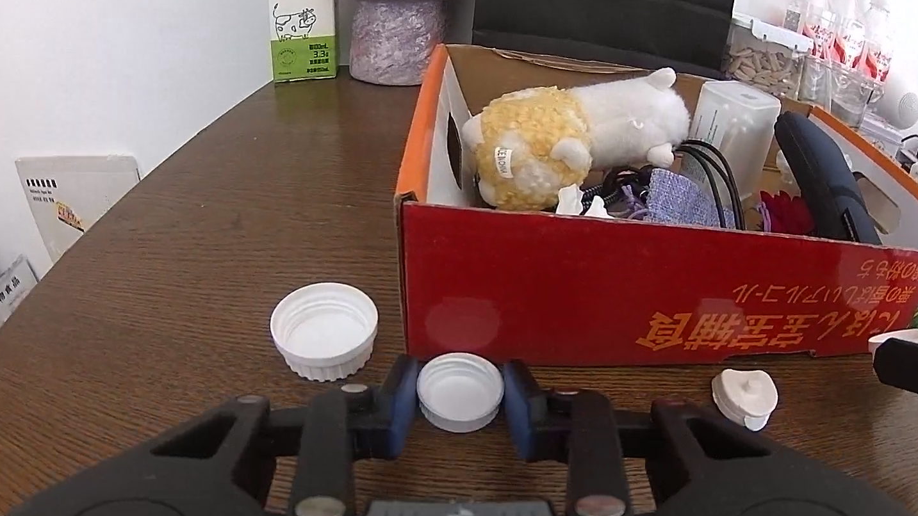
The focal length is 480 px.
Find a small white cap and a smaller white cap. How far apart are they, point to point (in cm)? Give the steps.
Small white cap: at (460, 388), depth ≈ 13.9 cm
Smaller white cap: at (745, 397), depth ≈ 15.8 cm
Offset in the image plane ≈ 11.3 cm
Depth offset = 15.8 - 13.9 = 1.9 cm
Total distance = √(offset in the image plane² + depth offset²) = √(11.3² + 1.9²) = 11.5 cm
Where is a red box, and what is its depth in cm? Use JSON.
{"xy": [549, 289], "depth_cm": 15.8}
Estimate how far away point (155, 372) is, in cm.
16.3
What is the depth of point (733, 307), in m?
0.16
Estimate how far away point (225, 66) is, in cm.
57.6
